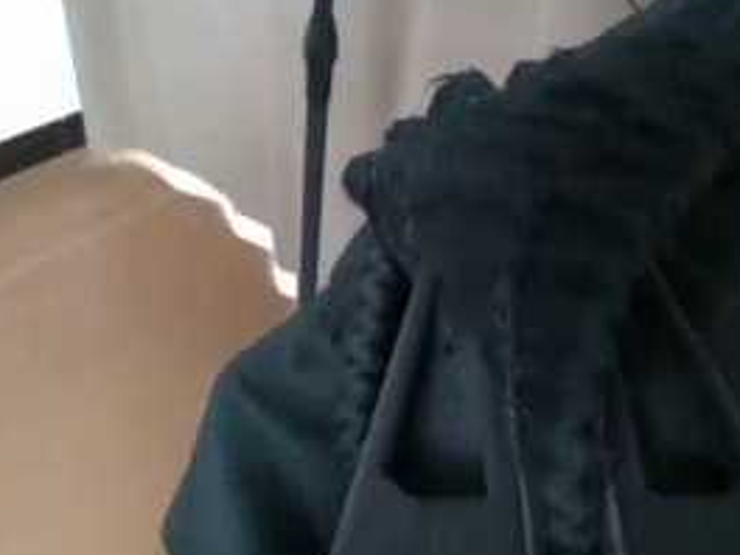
1. How far does the surface at (234, 242) lie from the point of view of this shot?
About 1.99 m.
2. How far does the surface at (222, 138) lie from the point of view of this shot?
About 1.81 m.
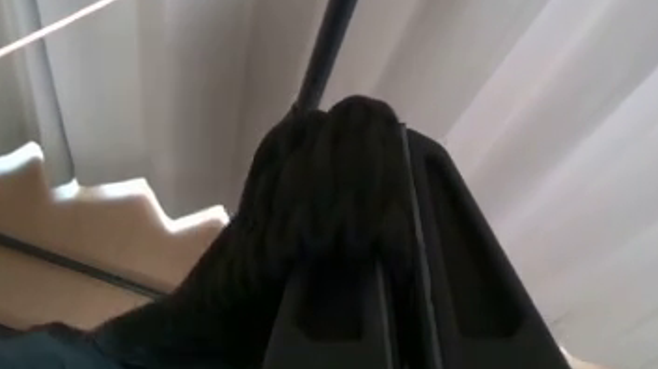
3. How far does the surface at (155, 241) lie from the point of view of this shot?
About 1.35 m.
4. How far does the surface at (103, 73) lie from the point of view of this shot?
About 1.02 m.
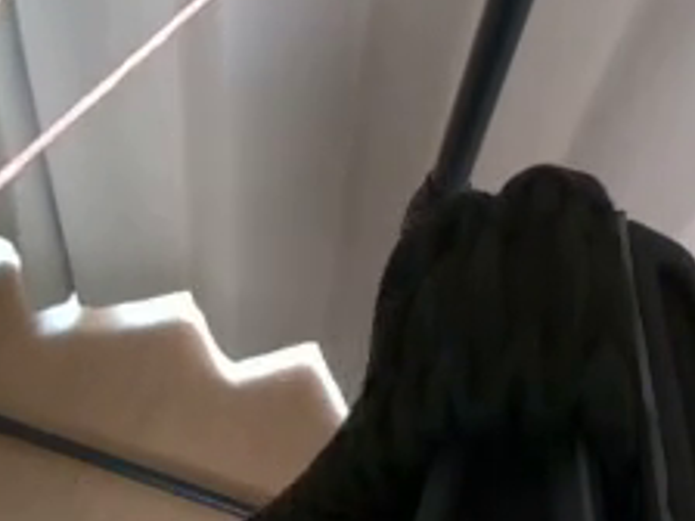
5. How far does the surface at (324, 370) lie from the point of view of this shot?
About 1.42 m.
6. How far does the surface at (69, 181) lie from the point of view of this shot?
About 1.14 m.
